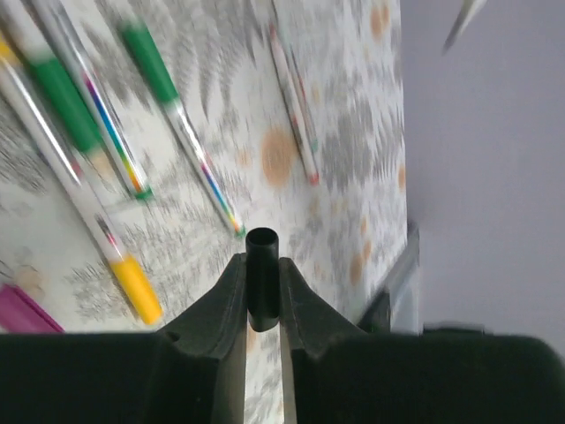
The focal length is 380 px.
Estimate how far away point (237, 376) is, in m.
0.083
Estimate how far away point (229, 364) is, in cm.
6.8
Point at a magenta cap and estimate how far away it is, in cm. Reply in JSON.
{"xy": [15, 306], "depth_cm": 14.4}
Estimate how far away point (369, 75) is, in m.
0.459
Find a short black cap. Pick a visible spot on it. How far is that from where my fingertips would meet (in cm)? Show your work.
Where the fingertips would meet: at (266, 264), depth ≈ 14.9 cm
Short black cap: at (262, 252), depth ≈ 12.4 cm
Forward = object depth − fingertip depth = 12.4 − 14.9 = -2.5 cm
Right of the fingertips ≈ -0.1 cm
Down from the fingertips ≈ -0.7 cm
Straight-line distance = √(forward² + right² + down²) = √((-2.5)² + (-0.1)² + (-0.7)²) = 2.6 cm
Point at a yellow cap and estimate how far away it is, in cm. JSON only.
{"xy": [136, 287], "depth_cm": 18.9}
